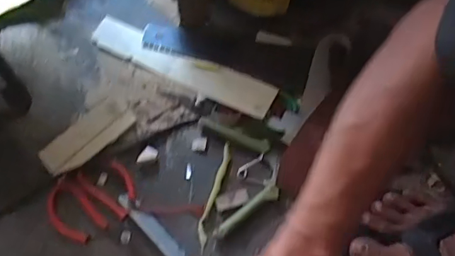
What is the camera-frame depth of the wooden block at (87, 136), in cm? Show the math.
Edges: (45, 168), (127, 108)
True span across the line of sight ≈ 13.1 cm
Span in pixels = √((127 − 45)² + (168 − 108)²) = 102 px
Focal length ≈ 460 px
Distance from the camera = focal length × true span / span in pixels = 460 × 13.1 / 102 = 59.1 cm
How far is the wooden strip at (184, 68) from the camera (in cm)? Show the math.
Edges: (95, 29), (271, 105)
True span across the line of sight ≈ 27.0 cm
Span in pixels = √((271 − 95)² + (105 − 29)²) = 192 px
Distance from the camera = focal length × true span / span in pixels = 460 × 27.0 / 192 = 64.7 cm
